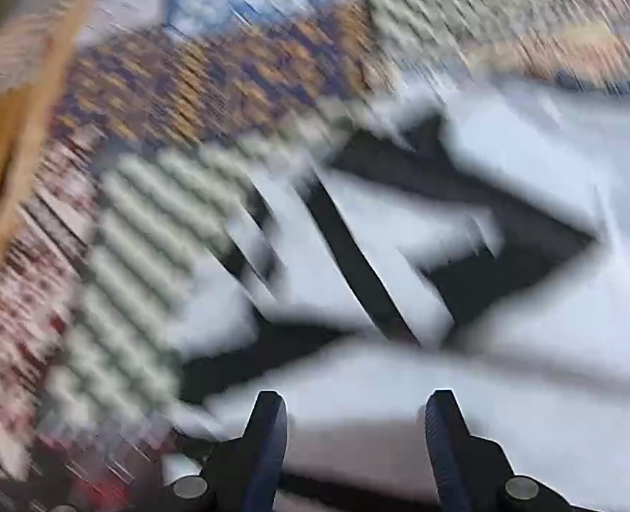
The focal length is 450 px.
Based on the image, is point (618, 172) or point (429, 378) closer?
point (429, 378)

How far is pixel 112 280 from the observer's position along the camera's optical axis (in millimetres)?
251

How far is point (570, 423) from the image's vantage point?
0.118 m

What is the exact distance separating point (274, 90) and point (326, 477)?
10.72 inches

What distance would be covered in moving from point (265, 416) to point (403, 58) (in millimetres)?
282

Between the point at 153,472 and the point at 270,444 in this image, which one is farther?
the point at 153,472

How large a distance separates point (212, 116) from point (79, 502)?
0.264 metres

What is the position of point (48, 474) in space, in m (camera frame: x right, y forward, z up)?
(-0.129, 0.163, -0.098)

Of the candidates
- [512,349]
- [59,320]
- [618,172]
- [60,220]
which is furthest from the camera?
[60,220]

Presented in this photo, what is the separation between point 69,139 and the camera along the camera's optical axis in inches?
12.08

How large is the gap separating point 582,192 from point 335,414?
136mm

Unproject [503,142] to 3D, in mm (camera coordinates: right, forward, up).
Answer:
(85, 186, 53)

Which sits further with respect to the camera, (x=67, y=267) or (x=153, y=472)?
(x=67, y=267)

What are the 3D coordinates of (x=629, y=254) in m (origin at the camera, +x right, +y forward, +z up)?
(0.121, 0.141, 0.003)

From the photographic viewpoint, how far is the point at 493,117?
0.195 m

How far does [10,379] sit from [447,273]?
23.7cm

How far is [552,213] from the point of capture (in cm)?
16.1

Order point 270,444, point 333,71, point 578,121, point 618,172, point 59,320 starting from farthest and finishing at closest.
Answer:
1. point 333,71
2. point 59,320
3. point 578,121
4. point 618,172
5. point 270,444

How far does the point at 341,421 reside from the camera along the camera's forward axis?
144 mm

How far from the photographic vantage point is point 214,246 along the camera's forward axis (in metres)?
0.253

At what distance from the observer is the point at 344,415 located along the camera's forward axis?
0.477ft

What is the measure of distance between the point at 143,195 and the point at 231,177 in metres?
0.063

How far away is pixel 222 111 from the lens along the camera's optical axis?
31.5 centimetres
